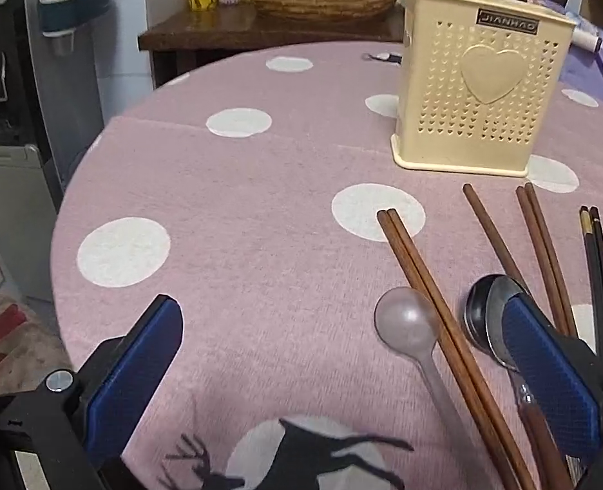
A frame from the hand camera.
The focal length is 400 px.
Q: From the camera, how far is the surface at [381, 73] (centimeters)? Tell me briefly.
A: 52.1 cm from the camera.
Q: Quick check: how far is the surface at [40, 45] from the surface at [381, 73] (centimeters)? Tell me briefly.
A: Estimated: 65.9 cm.
Q: The surface at [281, 302] is how far from the camera (centimeters)? Tell me briefly.
A: The camera is 23.1 cm from the surface at [281, 302].
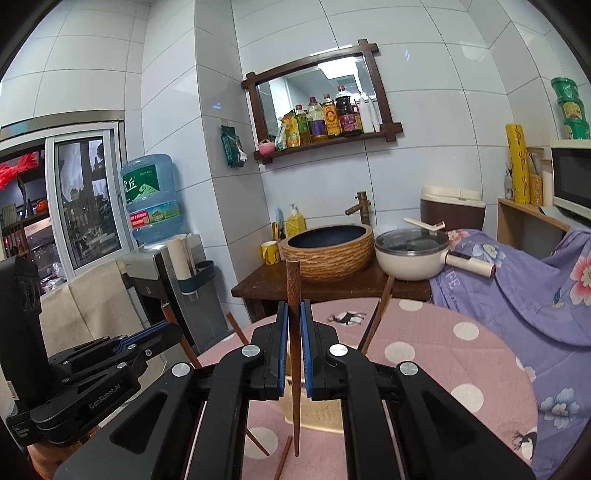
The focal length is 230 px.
Q: From the camera, how far is the surface at [412, 104] (centimeters)? Tell me briefly.
A: 81.7 cm from the camera.
Q: Quick check: how far is the surface at [266, 234] from the surface at [412, 104] (centimeters)? Tell me briefly.
A: Estimated: 103.7 cm.
Q: The surface at [252, 156] is how far from the camera (centimeters)? Tell me briefly.
A: The camera is 115.7 cm from the surface at [252, 156].
